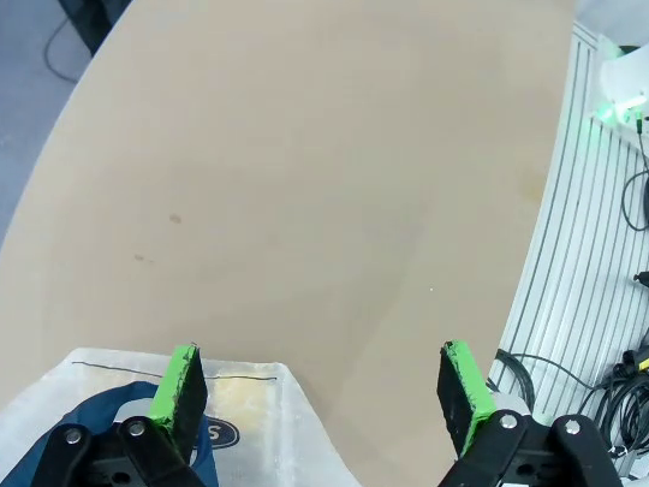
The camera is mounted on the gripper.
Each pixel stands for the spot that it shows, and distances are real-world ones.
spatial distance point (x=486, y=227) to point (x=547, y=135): 18.2 centimeters.
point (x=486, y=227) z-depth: 50.4 centimeters.
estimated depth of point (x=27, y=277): 41.9 centimeters.
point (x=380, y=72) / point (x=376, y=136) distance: 9.1 centimeters.
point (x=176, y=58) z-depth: 48.4 centimeters.
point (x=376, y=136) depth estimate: 50.1 centimeters.
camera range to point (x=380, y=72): 51.8 centimeters.
